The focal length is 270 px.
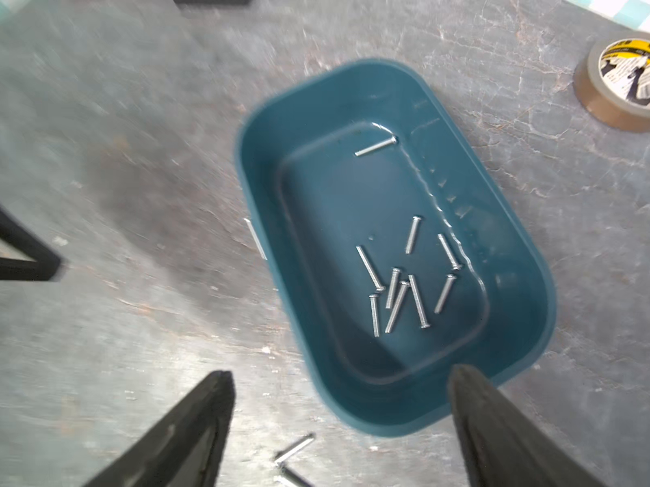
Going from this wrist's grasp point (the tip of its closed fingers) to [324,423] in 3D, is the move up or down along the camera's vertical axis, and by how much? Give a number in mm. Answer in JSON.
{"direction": "down", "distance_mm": 86}

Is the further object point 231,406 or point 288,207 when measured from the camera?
point 288,207

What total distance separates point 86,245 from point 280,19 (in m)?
0.328

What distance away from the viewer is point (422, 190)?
25.8cm

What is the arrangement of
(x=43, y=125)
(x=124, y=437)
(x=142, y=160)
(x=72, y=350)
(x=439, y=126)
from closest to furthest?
1. (x=439, y=126)
2. (x=124, y=437)
3. (x=72, y=350)
4. (x=142, y=160)
5. (x=43, y=125)

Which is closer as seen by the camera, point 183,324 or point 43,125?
point 183,324

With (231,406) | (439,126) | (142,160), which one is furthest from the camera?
(142,160)

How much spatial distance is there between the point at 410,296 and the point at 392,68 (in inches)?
7.36

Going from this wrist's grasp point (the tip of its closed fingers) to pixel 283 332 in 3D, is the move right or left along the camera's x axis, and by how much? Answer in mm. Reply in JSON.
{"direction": "left", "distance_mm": 42}

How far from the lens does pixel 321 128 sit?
274 millimetres

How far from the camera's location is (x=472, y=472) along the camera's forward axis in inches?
2.93

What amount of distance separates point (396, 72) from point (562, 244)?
0.208 meters

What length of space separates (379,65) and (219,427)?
0.858 ft

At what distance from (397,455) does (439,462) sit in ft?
0.104

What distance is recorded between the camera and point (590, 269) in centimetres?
22.6

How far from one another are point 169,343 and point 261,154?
0.177 meters

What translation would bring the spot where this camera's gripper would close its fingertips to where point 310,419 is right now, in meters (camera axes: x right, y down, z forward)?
(-0.018, 0.084, 0.128)

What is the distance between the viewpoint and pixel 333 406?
0.163m

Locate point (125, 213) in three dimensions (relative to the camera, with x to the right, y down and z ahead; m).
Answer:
(-0.204, -0.029, 0.294)

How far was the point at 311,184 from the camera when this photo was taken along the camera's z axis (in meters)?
0.274

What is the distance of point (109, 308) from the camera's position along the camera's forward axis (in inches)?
10.58

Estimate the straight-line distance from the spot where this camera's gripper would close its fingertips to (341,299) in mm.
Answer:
145

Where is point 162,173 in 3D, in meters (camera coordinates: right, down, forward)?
(-0.173, -0.071, 0.302)

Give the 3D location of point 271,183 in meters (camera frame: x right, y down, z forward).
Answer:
(-0.050, -0.054, 0.264)

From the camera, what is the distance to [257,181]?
0.234 metres

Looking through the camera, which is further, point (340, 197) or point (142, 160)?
point (142, 160)

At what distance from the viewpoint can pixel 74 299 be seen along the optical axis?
27.5cm
